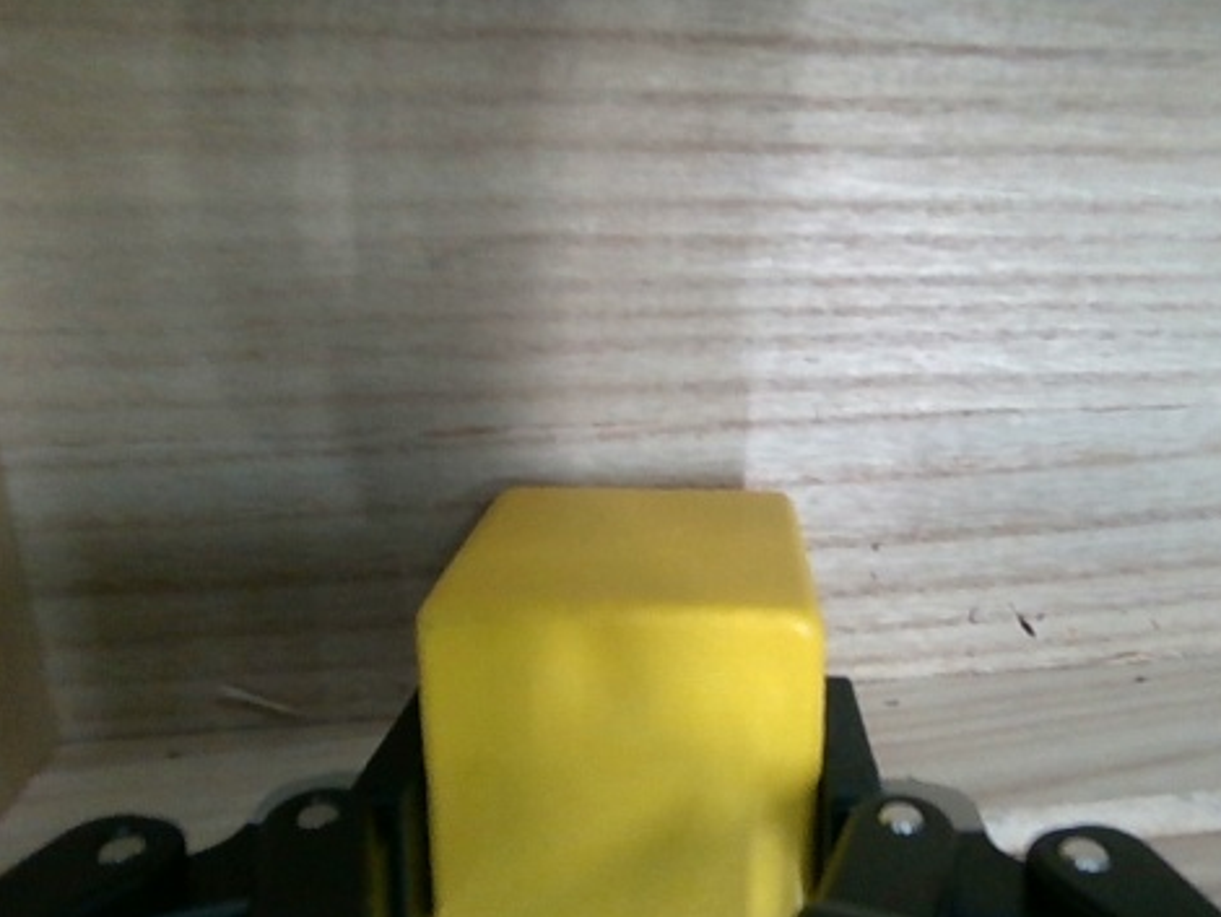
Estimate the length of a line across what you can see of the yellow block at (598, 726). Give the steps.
Physical size ≈ 5.0 cm
Edges: (424, 726), (822, 726)
Apparent size = 822 - 424 = 398 px
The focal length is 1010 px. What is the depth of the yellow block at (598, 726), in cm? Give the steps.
Depth = focal length * physical size / apparent size = 1010 * 5.0 / 398 = 12.7 cm
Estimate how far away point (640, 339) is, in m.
0.172
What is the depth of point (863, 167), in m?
0.170
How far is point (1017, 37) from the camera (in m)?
0.168
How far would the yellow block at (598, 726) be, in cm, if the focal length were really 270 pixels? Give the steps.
Depth = focal length * physical size / apparent size = 270 * 5.0 / 398 = 3.4 cm
